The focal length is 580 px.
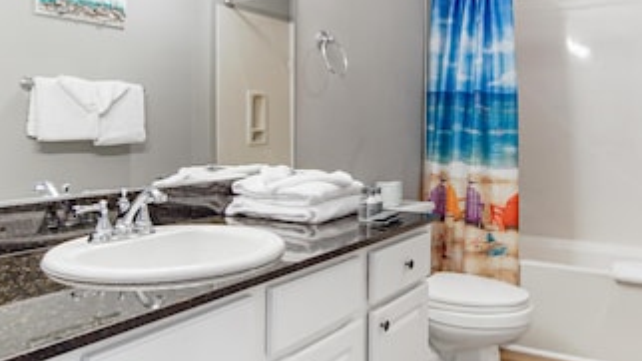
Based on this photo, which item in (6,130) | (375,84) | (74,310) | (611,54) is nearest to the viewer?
(74,310)

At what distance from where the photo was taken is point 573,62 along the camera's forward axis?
3.36 m

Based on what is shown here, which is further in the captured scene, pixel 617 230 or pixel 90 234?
pixel 617 230

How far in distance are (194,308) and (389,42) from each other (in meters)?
1.90

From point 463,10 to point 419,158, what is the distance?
2.65 feet

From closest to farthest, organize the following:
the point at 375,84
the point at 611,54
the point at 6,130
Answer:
the point at 6,130, the point at 375,84, the point at 611,54

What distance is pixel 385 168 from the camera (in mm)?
2707

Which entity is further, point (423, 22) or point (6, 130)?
point (423, 22)

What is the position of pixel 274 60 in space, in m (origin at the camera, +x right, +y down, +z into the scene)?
(-0.16, -0.43, 2.04)

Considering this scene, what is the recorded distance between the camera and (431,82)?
296 centimetres

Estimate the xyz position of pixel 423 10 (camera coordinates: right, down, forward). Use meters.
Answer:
(0.55, -0.90, 2.93)

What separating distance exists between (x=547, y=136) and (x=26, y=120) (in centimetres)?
297

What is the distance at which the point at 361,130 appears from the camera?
2.53 metres

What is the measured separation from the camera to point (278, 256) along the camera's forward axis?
128cm

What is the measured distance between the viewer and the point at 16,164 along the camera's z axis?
4.67 feet

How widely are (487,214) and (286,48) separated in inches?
55.0

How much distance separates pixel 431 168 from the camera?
2972 millimetres

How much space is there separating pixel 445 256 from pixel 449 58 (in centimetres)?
103

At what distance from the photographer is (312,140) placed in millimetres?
2242

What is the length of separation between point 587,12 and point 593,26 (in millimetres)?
94

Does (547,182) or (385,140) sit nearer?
(385,140)

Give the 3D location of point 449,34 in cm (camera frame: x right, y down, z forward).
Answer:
(68, -76, 288)

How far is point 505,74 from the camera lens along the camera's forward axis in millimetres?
2772
